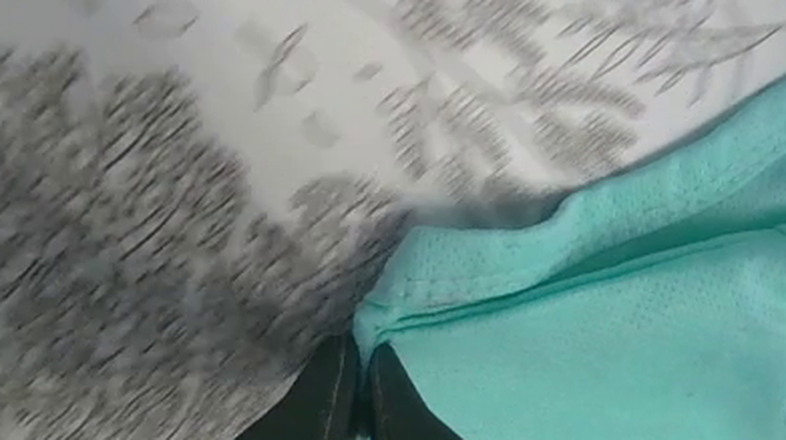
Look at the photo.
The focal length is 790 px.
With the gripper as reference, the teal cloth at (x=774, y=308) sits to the right.
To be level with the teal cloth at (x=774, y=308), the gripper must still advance 1.5 cm.
